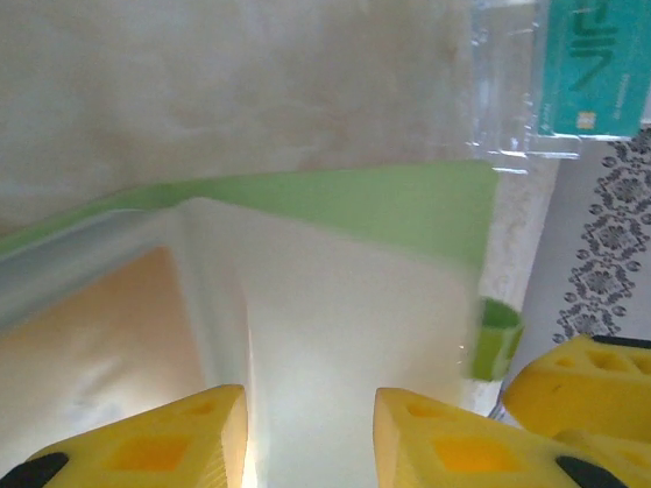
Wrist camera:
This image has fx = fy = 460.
**How far apart are the fingertips and the teal card near (606, 32)? Reply in plain English.**
That's about 10.1 inches.

